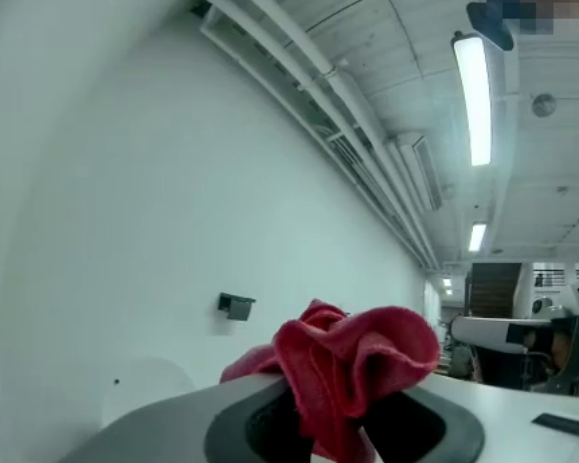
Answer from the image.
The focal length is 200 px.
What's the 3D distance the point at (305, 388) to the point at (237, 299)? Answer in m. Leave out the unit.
1.016

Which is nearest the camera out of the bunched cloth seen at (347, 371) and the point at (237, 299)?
bunched cloth seen at (347, 371)

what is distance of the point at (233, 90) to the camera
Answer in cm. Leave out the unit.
122.4

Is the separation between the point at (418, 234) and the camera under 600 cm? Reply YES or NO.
YES

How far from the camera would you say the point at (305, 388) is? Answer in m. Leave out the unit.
0.071

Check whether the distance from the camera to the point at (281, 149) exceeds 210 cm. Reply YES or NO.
NO

